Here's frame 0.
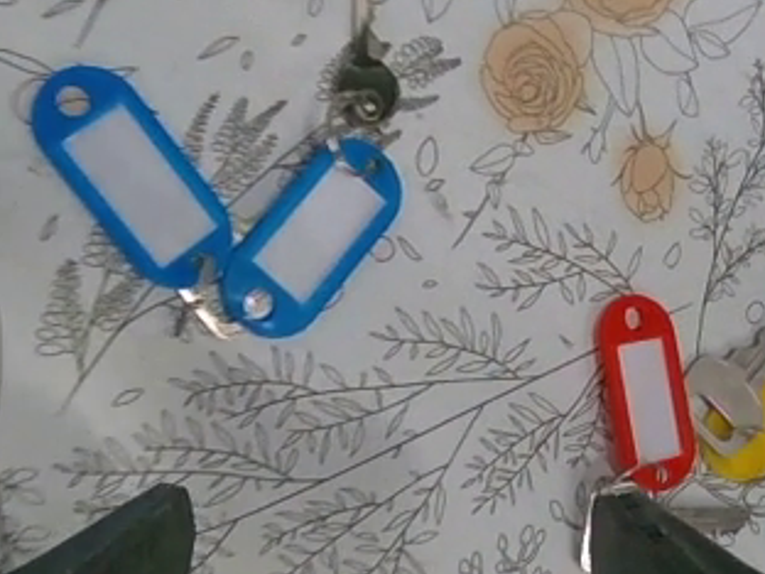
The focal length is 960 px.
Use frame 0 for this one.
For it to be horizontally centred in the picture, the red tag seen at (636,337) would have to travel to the left.
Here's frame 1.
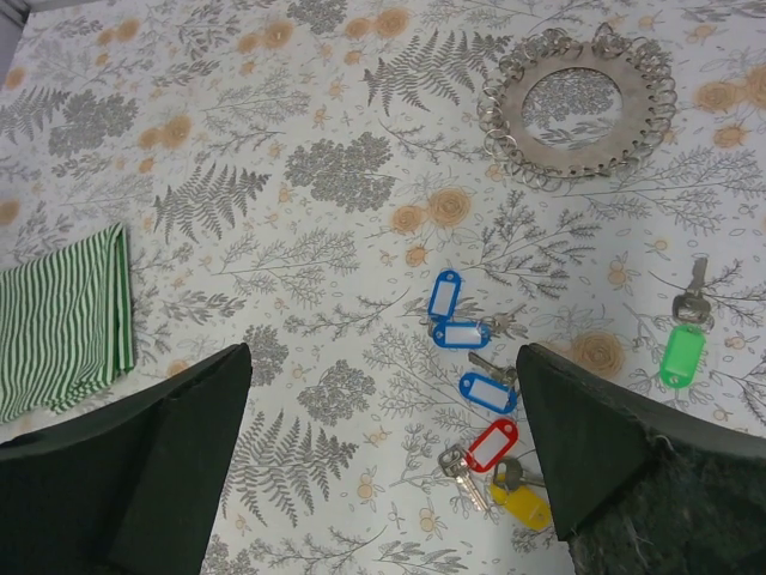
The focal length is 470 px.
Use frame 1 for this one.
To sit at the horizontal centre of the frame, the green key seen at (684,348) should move left.
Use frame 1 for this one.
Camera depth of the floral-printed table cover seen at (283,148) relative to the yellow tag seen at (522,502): farther.
